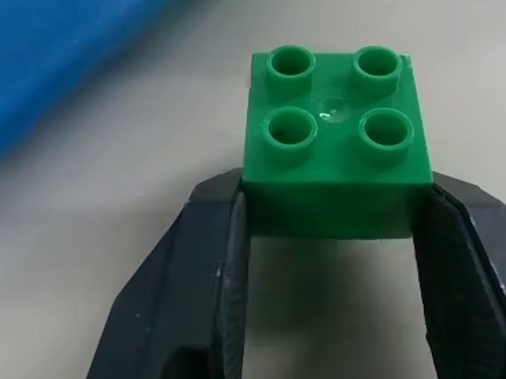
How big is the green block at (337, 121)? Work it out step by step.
True size ≈ 3.6 cm
Edge pixels: (337, 53), (337, 238)
Size in pixels = 238 − 53 = 185 px
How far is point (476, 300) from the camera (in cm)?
6.7
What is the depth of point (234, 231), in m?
0.08
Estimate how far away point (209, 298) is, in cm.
6.5
